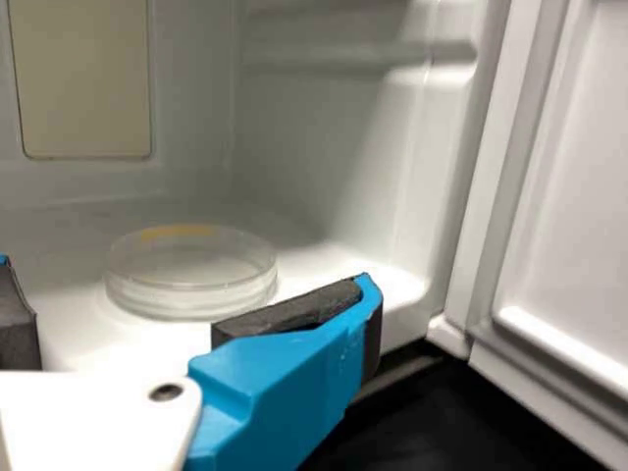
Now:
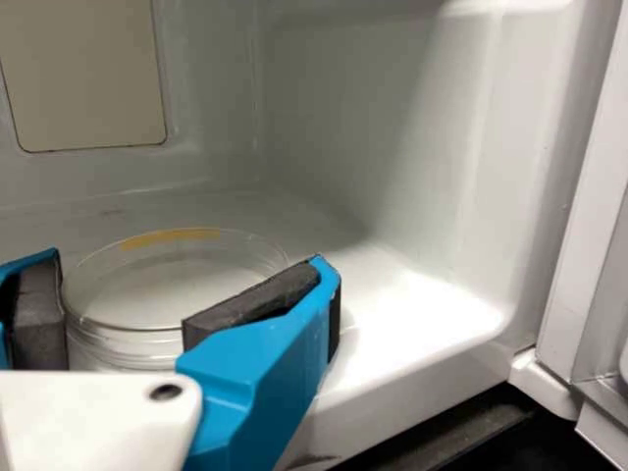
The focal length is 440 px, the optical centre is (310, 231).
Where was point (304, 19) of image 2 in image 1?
[283, 73]
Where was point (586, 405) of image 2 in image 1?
[475, 343]
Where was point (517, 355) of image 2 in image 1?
[432, 317]
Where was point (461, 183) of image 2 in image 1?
[397, 195]
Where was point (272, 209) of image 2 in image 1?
[248, 218]
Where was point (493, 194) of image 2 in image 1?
[417, 202]
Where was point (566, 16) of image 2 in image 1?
[461, 93]
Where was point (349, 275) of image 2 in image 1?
[317, 265]
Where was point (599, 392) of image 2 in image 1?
[482, 331]
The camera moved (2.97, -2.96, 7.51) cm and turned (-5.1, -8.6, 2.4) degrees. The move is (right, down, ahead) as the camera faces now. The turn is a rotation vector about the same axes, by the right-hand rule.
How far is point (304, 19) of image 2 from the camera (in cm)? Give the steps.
Match in image 1: (283, 73)
Lens distortion: small
With the camera's turn undone = (283, 73) rotated by (5.1, 8.6, -2.4) degrees = (342, 27)
Disparity in x = 342 - 304 = 38 px
Pixels from centre = 342 - 310 = 32 px
Depth = (focal length * move right - pixels from centre * move ahead) / disparity = (440 * 2.97 - 32 * 7.51) / 38 = (1306.8 - 240.32) / 38 = 1066.48 / 38 = 28.1 cm
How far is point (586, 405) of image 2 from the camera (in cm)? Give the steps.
Match in image 1: (475, 343)
Lens distortion: small
With the camera's turn undone = (475, 343) rotated by (5.1, 8.6, -2.4) degrees = (556, 300)
Disparity in y = 300 - 405 = -105 px
Pixels from centre = 300 - 231 = 69 px
Depth = (focal length * move down - pixels from centre * move ahead) / disparity = (440 * (-2.96) - 69 * 7.51) / (-105) = (-1302.4 - 518.19) / (-105) = -1820.59 / (-105) = 17.3 cm
